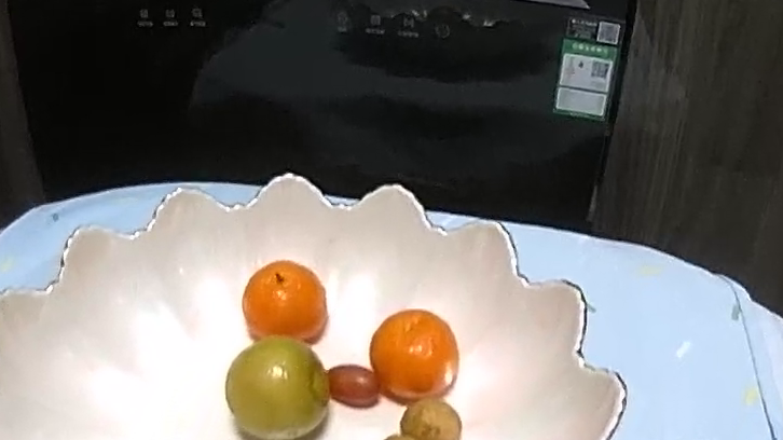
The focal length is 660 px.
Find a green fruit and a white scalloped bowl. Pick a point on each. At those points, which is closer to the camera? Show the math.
Green fruit: at (275, 386), depth ≈ 28.1 cm
White scalloped bowl: at (107, 367), depth ≈ 31.7 cm
Depths: 28.1 < 31.7
Closer to the camera: green fruit
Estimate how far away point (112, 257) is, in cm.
33.0
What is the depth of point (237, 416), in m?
0.29
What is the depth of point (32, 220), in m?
0.44
